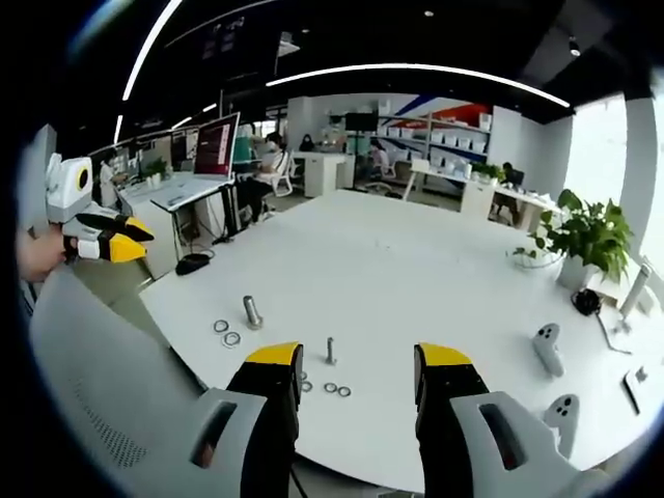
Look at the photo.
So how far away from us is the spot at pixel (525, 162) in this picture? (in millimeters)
3469 mm.
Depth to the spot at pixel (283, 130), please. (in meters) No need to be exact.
5.37 m.
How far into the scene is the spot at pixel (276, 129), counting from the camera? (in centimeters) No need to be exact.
527 cm.
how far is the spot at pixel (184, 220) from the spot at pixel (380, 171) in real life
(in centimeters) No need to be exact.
372 cm.
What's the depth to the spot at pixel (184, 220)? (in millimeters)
2191 mm.
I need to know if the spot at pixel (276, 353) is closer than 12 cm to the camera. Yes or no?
Yes.
